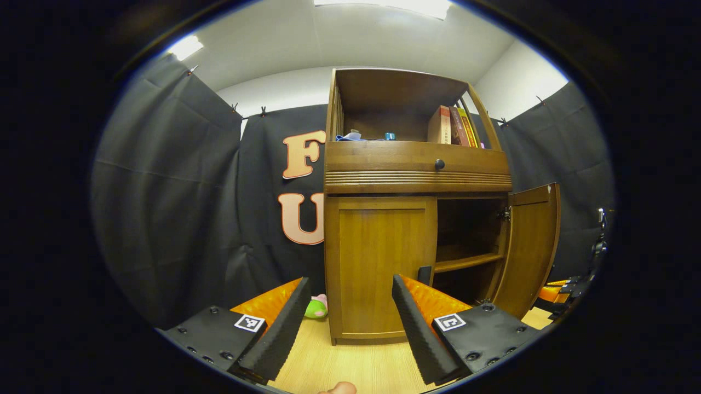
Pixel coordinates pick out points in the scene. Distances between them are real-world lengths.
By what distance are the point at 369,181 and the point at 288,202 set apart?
702 millimetres

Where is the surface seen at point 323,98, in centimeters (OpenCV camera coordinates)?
(-21.3, -95.5, 122.9)

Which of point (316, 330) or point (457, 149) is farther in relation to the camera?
point (316, 330)

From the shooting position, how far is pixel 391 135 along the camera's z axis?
2.257 ft

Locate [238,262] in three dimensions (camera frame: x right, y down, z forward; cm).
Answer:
(-62.9, 41.0, 79.4)

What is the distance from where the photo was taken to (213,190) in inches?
28.88

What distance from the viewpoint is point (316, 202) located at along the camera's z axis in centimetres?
98.5

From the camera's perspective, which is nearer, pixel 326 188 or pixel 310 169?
pixel 326 188

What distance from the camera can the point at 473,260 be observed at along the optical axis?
422 millimetres

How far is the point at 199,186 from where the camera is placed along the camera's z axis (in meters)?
0.628

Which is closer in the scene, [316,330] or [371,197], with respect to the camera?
[371,197]

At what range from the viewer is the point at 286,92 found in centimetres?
132.4

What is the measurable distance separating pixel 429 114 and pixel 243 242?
136.7cm

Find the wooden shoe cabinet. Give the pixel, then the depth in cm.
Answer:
(416, 175), 41.5 cm

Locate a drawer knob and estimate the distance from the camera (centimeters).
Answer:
(439, 163), 39.9 centimeters

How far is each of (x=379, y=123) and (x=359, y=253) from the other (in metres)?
0.791

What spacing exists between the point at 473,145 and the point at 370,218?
559 millimetres

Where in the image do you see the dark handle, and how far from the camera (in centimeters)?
[424,273], 38.2 centimeters

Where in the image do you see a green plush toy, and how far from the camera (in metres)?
(315, 307), 0.655 metres

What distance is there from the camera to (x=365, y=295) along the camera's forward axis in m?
0.402

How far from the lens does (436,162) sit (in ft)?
1.322
